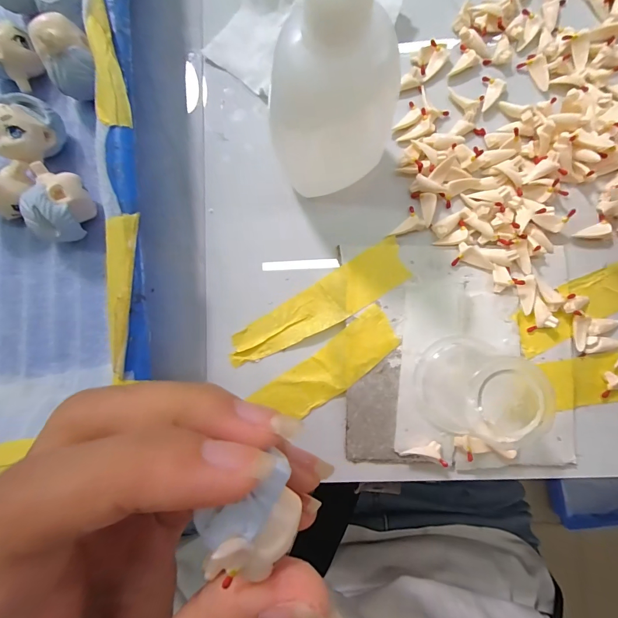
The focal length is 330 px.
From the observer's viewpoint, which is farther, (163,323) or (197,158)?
(197,158)

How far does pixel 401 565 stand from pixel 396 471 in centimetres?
15.5

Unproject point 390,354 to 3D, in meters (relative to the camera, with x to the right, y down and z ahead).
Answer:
(0.034, 0.019, 0.138)

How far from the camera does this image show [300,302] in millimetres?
144

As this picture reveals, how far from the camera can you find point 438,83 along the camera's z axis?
148 millimetres

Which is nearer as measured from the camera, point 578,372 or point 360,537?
point 578,372

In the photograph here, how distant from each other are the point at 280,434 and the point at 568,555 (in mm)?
1171

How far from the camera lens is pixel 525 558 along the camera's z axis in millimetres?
271

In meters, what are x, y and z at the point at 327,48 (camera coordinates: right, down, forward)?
(0.005, -0.065, 0.082)

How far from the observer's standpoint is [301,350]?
142 mm

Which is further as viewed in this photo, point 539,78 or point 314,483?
point 539,78

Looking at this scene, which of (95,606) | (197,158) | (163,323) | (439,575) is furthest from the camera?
(439,575)

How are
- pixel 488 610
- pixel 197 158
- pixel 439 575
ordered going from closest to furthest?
1. pixel 197 158
2. pixel 488 610
3. pixel 439 575

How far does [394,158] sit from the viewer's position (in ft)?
0.49

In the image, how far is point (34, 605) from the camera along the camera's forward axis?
0.207ft

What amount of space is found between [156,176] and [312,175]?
71mm

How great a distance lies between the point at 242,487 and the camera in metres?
0.06

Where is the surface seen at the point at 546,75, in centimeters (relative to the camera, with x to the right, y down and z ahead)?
(10.3, -10.1, 14.4)

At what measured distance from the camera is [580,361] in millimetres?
137

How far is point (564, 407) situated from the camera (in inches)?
5.33

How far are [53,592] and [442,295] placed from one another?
0.14 metres

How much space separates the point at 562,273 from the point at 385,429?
10.0 centimetres

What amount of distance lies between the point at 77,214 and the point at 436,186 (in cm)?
14.9
